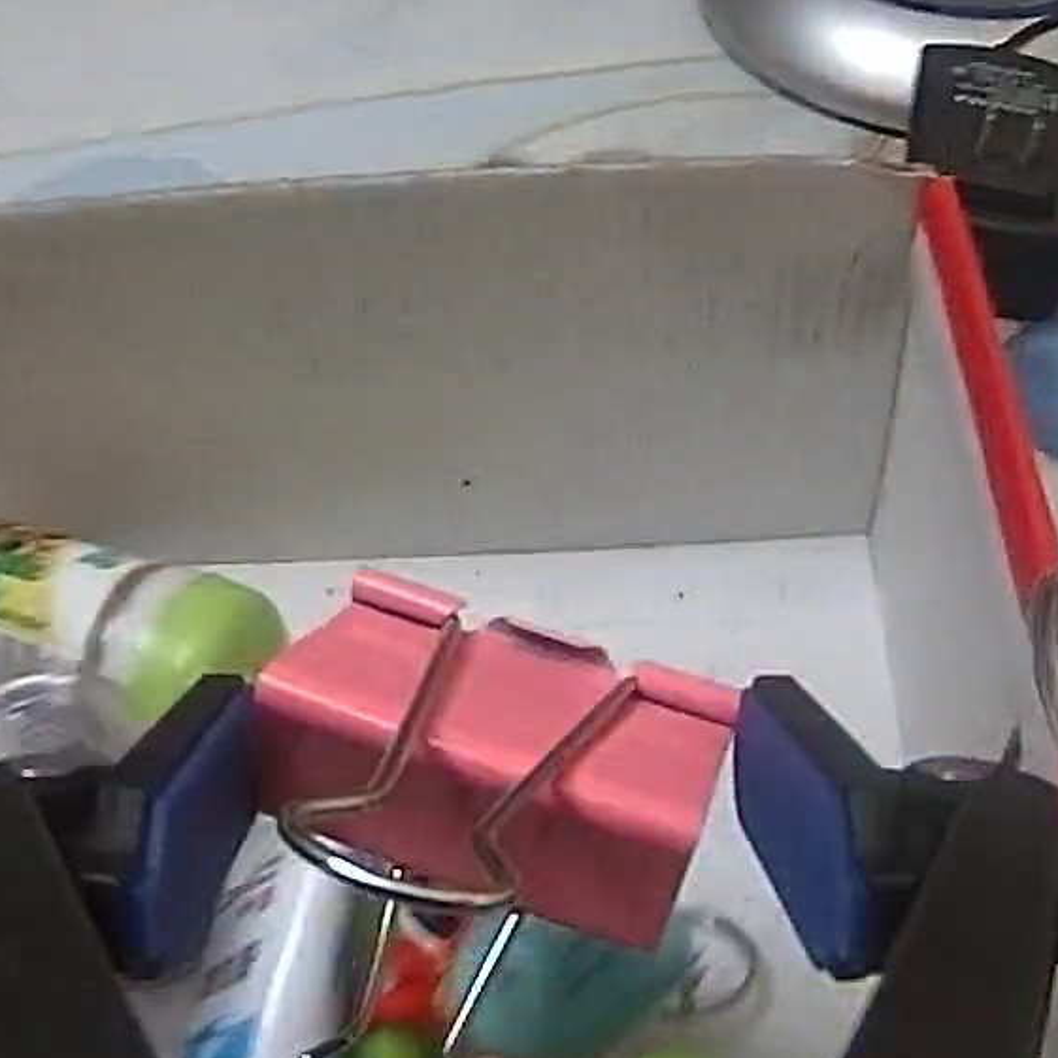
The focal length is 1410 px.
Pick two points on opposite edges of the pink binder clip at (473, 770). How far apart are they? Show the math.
Actual size ≈ 3.0 cm
Endpoints: (435, 892), (521, 623)
Size in the image = √((521 − 435)² + (892 − 623)²) = 282 px
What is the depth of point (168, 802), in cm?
10.4
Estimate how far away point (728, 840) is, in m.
0.282
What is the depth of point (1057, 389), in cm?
36.2
